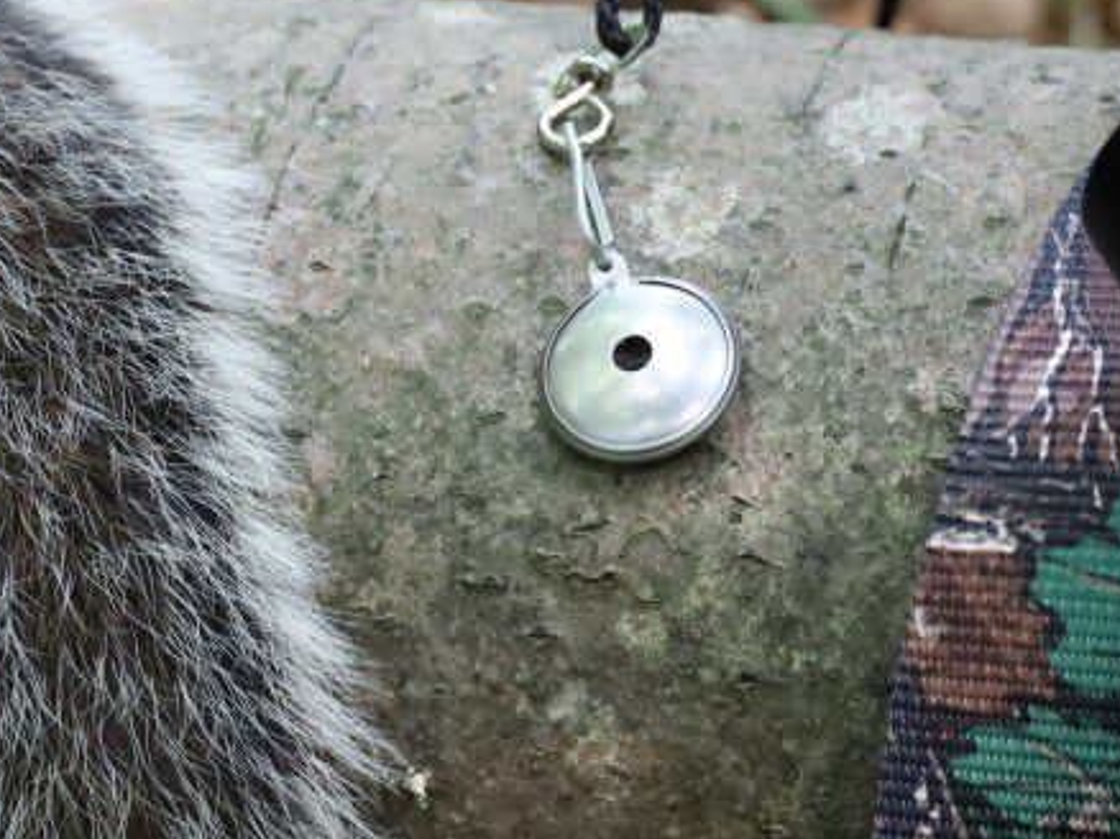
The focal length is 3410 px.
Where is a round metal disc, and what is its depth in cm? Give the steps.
Pixel: (640, 369)
Edge pixels: (556, 423), (727, 318)
Apparent size = √((727 - 556)² + (423 - 318)²) = 201 px
Real size ≈ 2.9 cm
Depth = focal length × real size / apparent size = 3410 × 2.9 / 201 = 49.2 cm
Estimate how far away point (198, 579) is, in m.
0.50
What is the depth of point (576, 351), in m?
0.50
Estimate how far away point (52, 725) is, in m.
0.49
